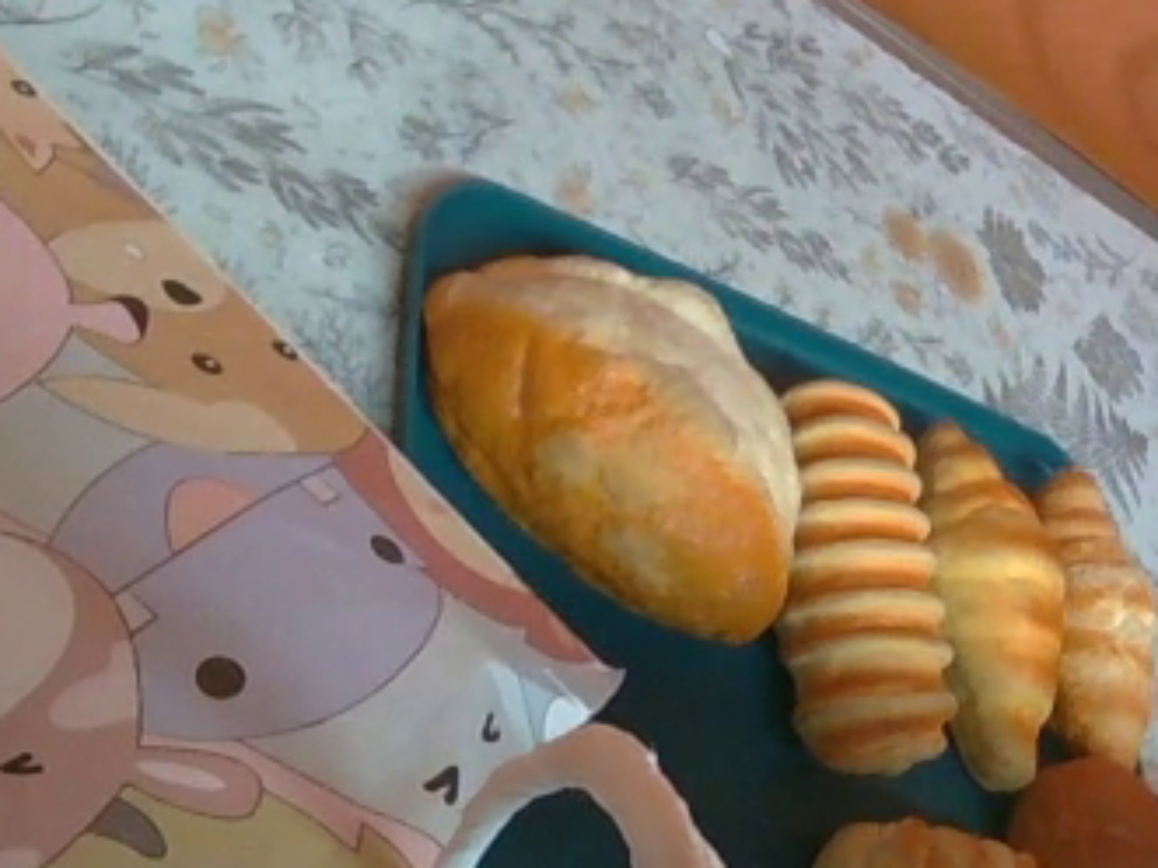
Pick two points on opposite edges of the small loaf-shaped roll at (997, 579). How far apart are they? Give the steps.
Real size ≈ 13.7 cm
Edge pixels: (981, 447), (1024, 784)
Size in the image = √((1024 − 981)² + (784 − 447)²) = 340 px
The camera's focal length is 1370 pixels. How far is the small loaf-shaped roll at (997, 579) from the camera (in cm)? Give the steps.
Depth = focal length × real size / size in the image = 1370 × 13.7 / 340 = 55.2 cm
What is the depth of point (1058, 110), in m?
0.848
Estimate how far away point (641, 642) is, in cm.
44.8
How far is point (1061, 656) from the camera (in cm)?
57.8
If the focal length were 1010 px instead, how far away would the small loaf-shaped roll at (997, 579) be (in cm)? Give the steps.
Depth = focal length × real size / size in the image = 1010 × 13.7 / 340 = 40.7 cm
